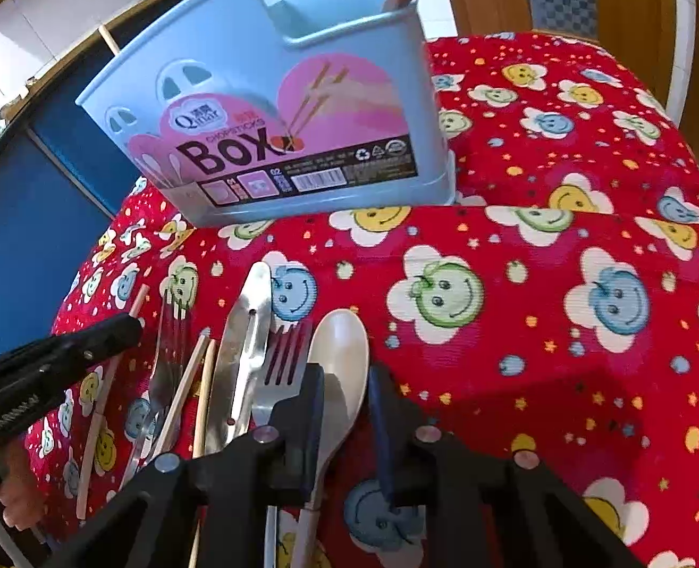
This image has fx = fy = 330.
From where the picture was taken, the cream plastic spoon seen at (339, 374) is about twelve centimetres away.
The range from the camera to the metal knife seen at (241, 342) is fifteen centimetres.
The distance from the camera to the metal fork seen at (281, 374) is thirteen centimetres.
